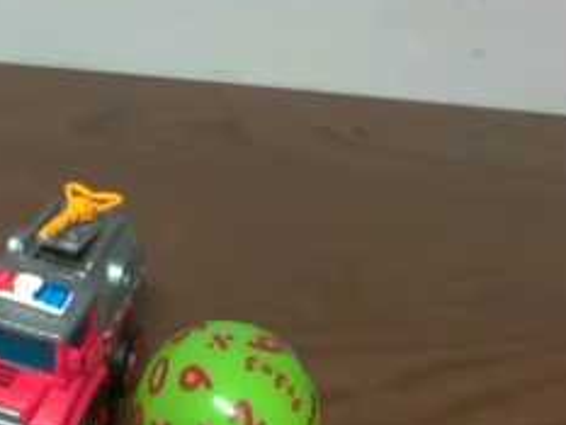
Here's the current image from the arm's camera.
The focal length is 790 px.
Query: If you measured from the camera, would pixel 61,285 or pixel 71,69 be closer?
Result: pixel 61,285
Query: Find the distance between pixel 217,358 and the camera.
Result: 26.0 cm
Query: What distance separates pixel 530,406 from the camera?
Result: 36.8 cm
